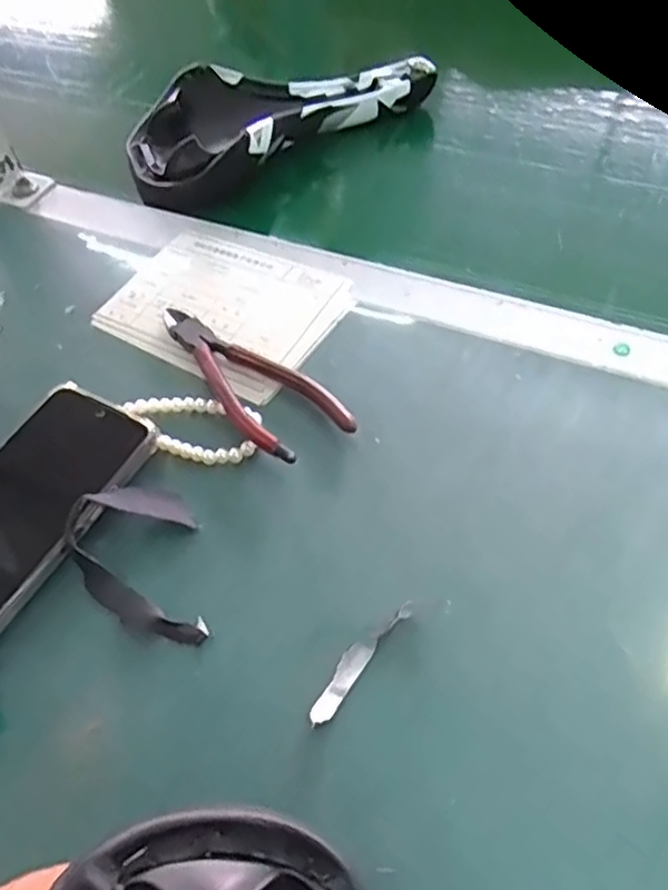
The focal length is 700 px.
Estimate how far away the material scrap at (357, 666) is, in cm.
31.7
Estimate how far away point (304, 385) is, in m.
0.41
